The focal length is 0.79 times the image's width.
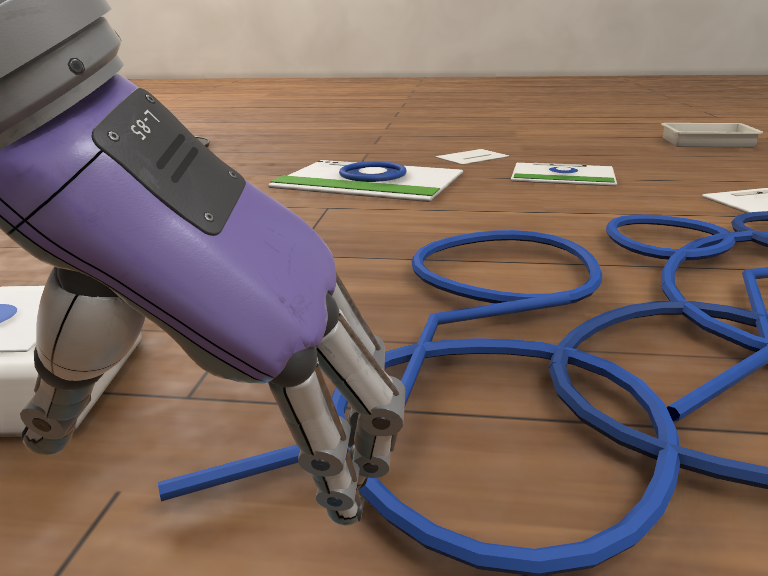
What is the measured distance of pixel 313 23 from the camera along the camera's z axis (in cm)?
394.6

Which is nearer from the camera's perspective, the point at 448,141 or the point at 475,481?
the point at 475,481

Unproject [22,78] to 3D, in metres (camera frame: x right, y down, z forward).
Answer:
(-0.082, -0.048, 0.140)

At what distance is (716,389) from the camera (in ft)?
1.961

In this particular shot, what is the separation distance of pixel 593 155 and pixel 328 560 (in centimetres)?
151.6

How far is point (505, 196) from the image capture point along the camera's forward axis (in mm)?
1341

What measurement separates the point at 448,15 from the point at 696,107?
184.4 centimetres

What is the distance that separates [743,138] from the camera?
5.770ft

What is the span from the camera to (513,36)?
12.556ft

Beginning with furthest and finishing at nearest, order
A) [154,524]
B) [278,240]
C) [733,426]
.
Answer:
1. [733,426]
2. [154,524]
3. [278,240]

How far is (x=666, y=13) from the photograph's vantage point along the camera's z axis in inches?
144.48

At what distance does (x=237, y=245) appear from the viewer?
0.567ft

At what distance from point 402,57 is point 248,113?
1708 mm

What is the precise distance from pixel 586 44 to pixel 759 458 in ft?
12.335

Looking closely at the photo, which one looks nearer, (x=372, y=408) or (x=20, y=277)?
(x=372, y=408)

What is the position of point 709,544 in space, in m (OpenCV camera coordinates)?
(0.243, 0.191, 0.458)

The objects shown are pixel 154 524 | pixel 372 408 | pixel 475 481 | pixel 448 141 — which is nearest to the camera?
pixel 372 408

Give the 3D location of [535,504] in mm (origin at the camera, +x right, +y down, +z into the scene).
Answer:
(123, 176, 498)

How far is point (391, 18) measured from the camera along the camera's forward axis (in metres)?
3.875

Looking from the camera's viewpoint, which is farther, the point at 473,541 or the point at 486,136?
the point at 486,136

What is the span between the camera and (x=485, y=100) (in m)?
2.845

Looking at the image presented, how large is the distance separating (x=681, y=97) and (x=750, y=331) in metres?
2.437

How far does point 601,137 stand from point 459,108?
2.664ft
